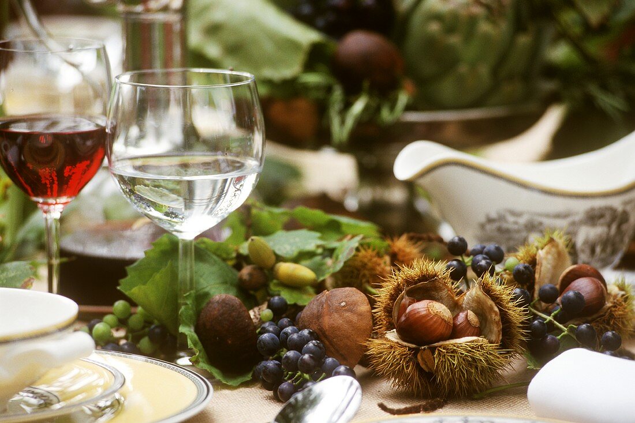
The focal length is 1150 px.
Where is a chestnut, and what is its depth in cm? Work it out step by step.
Position in the image: (425, 322)
Edges: (396, 329), (451, 317)
Apparent size = sqrt((451 - 396)**2 + (329 - 317)**2) = 56 px
Real size ~ 2.8 cm
Depth = focal length * real size / apparent size = 1150 * 2.8 / 56 = 57.5 cm
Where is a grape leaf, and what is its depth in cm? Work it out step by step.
Position in the image: (164, 279)
Edges: (120, 285), (236, 272)
Apparent size = sqrt((236 - 120)**2 + (285 - 272)**2) = 117 px
Real size ~ 6.7 cm
Depth = focal length * real size / apparent size = 1150 * 6.7 / 117 = 65.9 cm
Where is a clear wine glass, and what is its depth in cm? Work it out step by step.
Position in the image: (185, 150)
Edges: (183, 68), (185, 348)
Apparent size = sqrt((185 - 183)**2 + (348 - 68)**2) = 280 px
Real size ~ 15.0 cm
Depth = focal length * real size / apparent size = 1150 * 15.0 / 280 = 61.6 cm
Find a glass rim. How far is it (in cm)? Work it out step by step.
Position in the image: (185, 70)
Edges: (115, 79), (254, 77)
Apparent size = sqrt((254 - 115)**2 + (79 - 77)**2) = 139 px
Real size ~ 7.6 cm
Depth = focal length * real size / apparent size = 1150 * 7.6 / 139 = 62.9 cm
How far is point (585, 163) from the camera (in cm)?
84.8
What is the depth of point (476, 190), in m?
0.755
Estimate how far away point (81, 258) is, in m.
0.723
